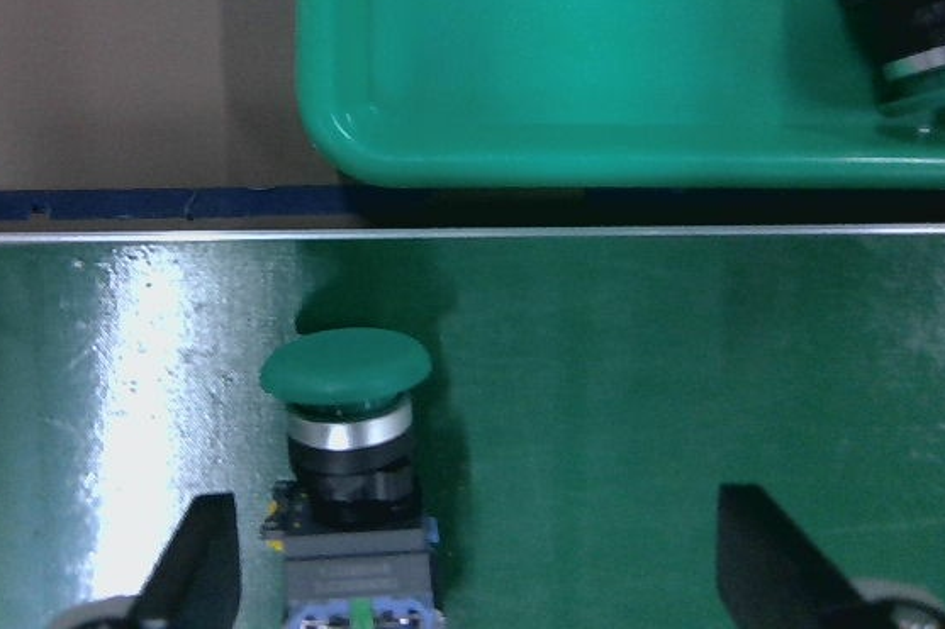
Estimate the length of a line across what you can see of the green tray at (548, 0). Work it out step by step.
Physical span ≈ 17.6 cm
Edges: (299, 0), (833, 0)
Span in the image = 833 - 299 = 534 px
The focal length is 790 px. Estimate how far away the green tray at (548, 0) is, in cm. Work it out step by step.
Distance = focal length * physical span / span in the image = 790 * 17.6 / 534 = 26.0 cm
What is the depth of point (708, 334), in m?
0.20
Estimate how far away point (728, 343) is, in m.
0.20
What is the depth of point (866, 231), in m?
0.20
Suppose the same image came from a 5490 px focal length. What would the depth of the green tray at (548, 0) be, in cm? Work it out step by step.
Distance = focal length * physical span / span in the image = 5490 * 17.6 / 534 = 180.9 cm
